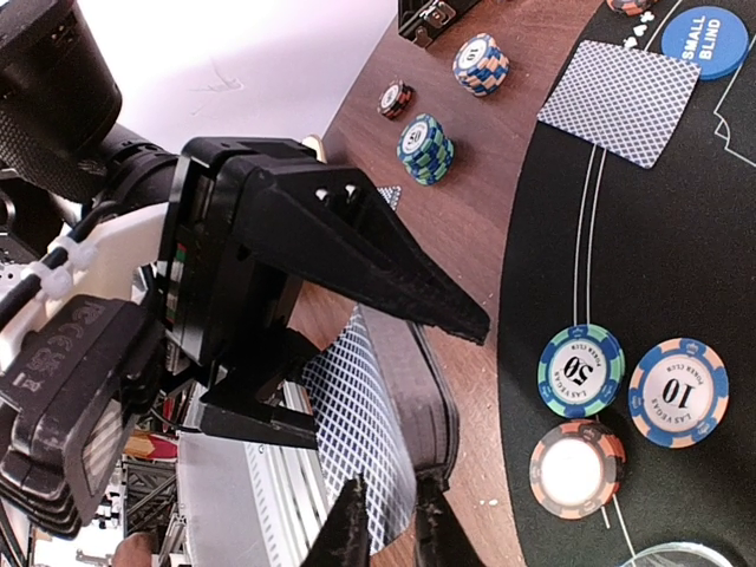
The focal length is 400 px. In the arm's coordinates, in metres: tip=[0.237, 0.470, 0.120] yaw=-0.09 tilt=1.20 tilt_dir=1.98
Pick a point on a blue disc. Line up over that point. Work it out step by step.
Blue disc: pixel (678, 396)
Where the gripper would land: (389, 495)
Offset right in the picture ≈ 0.054 m
Offset up in the picture ≈ 0.020 m
Picture right, in the arm's axes = (cos(yaw), sin(yaw)) = (cos(-0.09), sin(-0.09)) = (0.996, -0.090)
Picture up, in the arm's axes = (-sin(yaw), cos(yaw)) = (0.090, 0.996)
Move = offset right · picture right + offset up · picture up = 0.054 · (0.996, -0.090) + 0.020 · (0.090, 0.996) = (0.056, 0.015) m
New position = tip + move = (0.237, 0.470) + (0.056, 0.015) = (0.293, 0.485) m
Length of the move = √(0.056² + 0.015²) = 0.058 m
Lined up before the move (within 0.02 m)? 0.058 ≥ 0.02, so no
